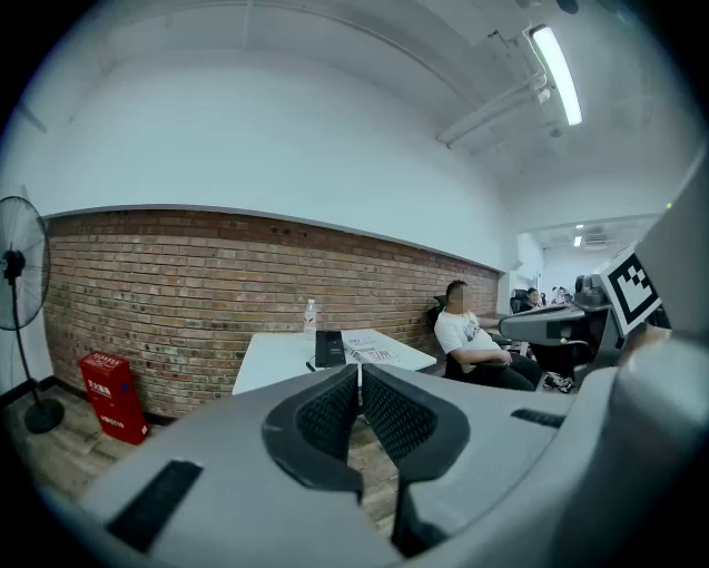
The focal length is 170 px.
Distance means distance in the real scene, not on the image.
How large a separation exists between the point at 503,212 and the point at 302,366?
3764mm

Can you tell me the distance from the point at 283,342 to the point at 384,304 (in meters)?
0.79

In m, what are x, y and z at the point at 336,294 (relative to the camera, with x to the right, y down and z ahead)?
(-0.121, 0.072, 1.135)

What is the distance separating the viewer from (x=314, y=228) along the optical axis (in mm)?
1069

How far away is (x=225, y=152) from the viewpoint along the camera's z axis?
68.0 centimetres

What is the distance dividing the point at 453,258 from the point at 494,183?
84.55 inches

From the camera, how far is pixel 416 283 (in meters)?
1.46

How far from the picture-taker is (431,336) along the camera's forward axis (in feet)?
5.10

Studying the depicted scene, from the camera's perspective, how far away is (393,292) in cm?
134.3

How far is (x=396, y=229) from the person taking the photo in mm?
1183

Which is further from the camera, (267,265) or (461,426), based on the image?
(267,265)

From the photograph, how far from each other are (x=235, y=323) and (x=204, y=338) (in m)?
0.22

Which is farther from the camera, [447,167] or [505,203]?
[505,203]

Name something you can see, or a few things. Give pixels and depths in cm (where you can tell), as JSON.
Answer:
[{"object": "floor fan", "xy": [21, 311]}, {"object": "dark phone", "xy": [330, 346], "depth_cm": 67.7}]

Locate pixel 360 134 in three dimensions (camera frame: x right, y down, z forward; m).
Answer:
(0.041, -1.171, 1.057)

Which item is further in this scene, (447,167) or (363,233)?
(447,167)

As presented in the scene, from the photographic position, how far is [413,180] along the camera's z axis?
50.42 inches

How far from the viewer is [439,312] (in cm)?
145.1
